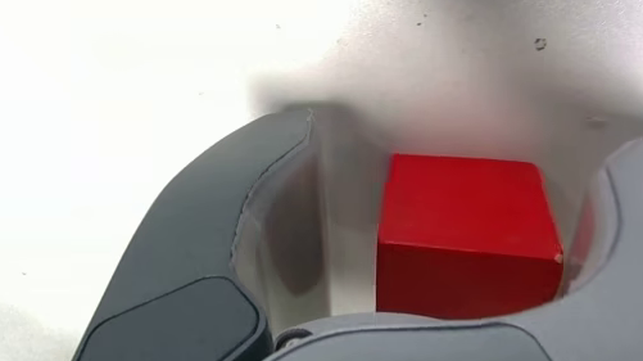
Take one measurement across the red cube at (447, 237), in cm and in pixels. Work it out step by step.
Real size ≈ 3.9 cm
Opposite edges: (377, 233), (562, 244)
Size in the image = √((562 − 377)² + (244 − 233)²) = 185 px
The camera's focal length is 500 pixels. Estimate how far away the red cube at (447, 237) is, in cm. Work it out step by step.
Distance from the camera = focal length × real size ÷ size in the image = 500 × 3.9 ÷ 185 = 10.5 cm
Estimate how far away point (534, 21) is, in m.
0.117
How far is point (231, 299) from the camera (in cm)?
7.3
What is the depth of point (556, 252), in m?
0.102
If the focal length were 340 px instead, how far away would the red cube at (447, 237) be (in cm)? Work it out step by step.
Distance from the camera = focal length × real size ÷ size in the image = 340 × 3.9 ÷ 185 = 7.2 cm
